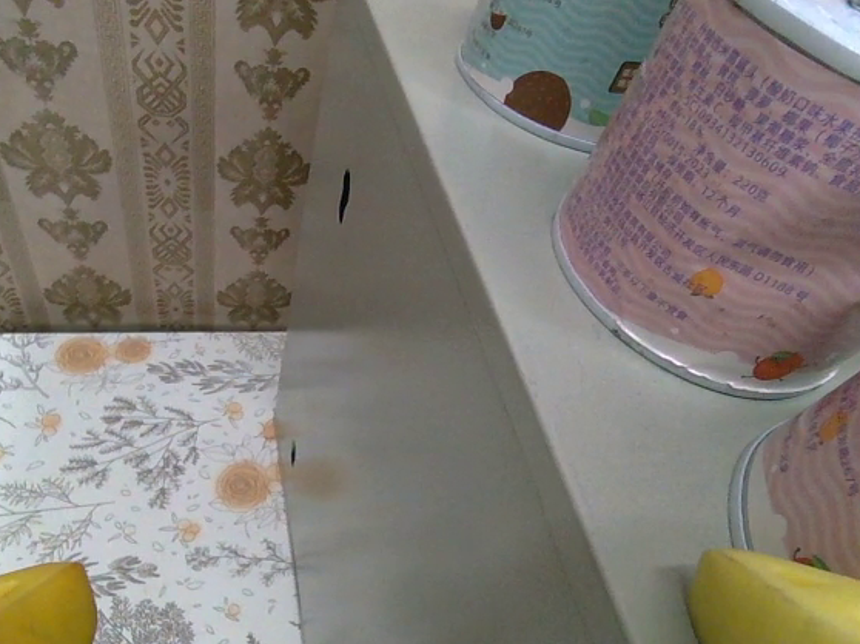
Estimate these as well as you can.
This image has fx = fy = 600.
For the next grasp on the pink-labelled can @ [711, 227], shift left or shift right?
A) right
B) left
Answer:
A)
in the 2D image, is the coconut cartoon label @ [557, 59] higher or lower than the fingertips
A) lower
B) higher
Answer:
B)
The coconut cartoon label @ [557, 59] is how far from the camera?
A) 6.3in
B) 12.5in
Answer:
A)
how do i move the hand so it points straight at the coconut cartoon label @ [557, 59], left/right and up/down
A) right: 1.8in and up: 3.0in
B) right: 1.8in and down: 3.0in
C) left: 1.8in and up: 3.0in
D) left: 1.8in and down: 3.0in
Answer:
A)
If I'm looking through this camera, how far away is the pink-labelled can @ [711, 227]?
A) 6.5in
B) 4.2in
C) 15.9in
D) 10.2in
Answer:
B)
